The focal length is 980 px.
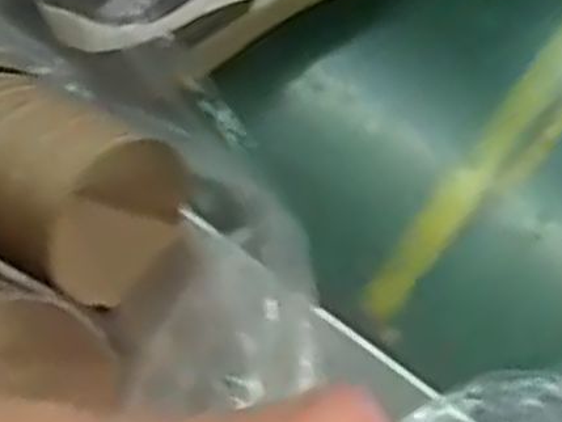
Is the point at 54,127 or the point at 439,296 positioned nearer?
the point at 54,127

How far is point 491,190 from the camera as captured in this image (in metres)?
0.604

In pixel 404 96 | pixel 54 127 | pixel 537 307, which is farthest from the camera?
pixel 404 96

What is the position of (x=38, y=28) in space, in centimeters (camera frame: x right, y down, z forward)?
(-14.6, -11.2, 61.3)

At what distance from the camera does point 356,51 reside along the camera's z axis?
0.662 metres

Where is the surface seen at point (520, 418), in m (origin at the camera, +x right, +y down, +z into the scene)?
(0.127, 0.109, 0.510)

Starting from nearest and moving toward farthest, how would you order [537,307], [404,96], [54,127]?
[54,127] < [537,307] < [404,96]

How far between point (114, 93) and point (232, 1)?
0.325ft

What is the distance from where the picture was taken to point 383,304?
597 millimetres

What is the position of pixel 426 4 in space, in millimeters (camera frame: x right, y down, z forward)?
(98, -139, 649)

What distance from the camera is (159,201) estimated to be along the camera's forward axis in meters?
0.556

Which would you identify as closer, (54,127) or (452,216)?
(54,127)

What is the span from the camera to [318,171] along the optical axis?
697mm

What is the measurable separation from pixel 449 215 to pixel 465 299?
0.059m

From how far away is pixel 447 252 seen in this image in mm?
583

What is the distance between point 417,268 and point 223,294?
0.141 m

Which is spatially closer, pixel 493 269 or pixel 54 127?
pixel 54 127

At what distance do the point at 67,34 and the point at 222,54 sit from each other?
97 mm

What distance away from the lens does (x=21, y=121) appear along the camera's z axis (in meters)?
0.442

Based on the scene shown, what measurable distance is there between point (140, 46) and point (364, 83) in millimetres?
161

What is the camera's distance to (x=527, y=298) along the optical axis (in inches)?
22.07

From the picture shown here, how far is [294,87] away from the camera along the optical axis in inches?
25.96

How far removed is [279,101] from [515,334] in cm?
22.6
